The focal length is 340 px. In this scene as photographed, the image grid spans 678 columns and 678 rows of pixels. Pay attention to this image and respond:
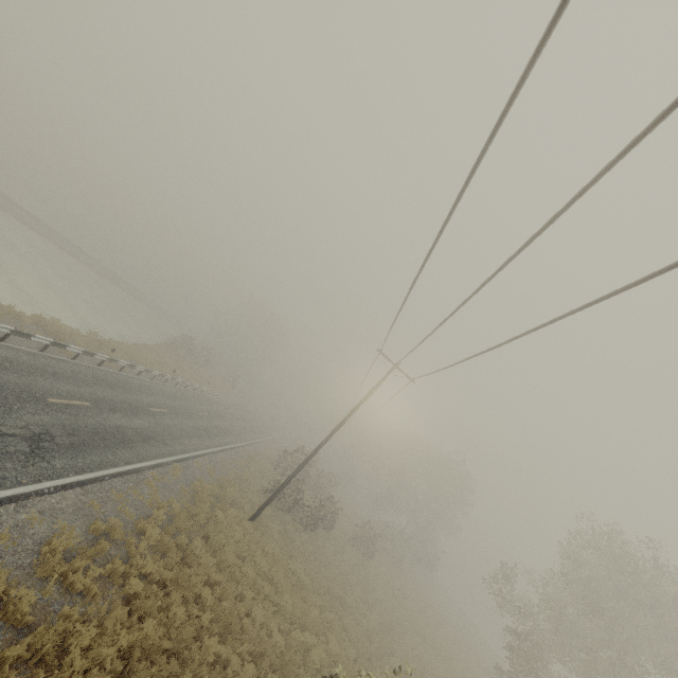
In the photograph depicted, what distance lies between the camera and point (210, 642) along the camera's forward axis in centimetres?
906

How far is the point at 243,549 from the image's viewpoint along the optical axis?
14633 millimetres

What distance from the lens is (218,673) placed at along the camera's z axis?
917cm

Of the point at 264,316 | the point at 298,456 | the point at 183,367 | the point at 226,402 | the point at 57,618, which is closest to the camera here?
the point at 57,618

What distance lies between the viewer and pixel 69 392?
14.4 meters

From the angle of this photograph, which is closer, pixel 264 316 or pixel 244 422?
pixel 244 422

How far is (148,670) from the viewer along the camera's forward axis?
23.5 feet

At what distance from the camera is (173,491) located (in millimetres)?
14898

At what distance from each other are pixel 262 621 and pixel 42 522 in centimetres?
773

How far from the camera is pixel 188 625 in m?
9.38

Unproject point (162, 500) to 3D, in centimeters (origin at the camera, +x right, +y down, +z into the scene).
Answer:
(-710, 650, 1365)

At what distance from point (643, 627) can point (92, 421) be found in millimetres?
26812

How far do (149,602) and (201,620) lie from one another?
6.03 feet

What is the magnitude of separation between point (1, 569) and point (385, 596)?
85.5 ft

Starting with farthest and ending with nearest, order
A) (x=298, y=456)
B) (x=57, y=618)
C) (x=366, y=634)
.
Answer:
(x=298, y=456) > (x=366, y=634) > (x=57, y=618)

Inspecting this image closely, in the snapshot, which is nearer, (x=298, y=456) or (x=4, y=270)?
(x=4, y=270)

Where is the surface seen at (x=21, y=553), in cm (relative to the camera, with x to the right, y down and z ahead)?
(-712, 481, 761)

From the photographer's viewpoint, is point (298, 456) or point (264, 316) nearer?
point (298, 456)
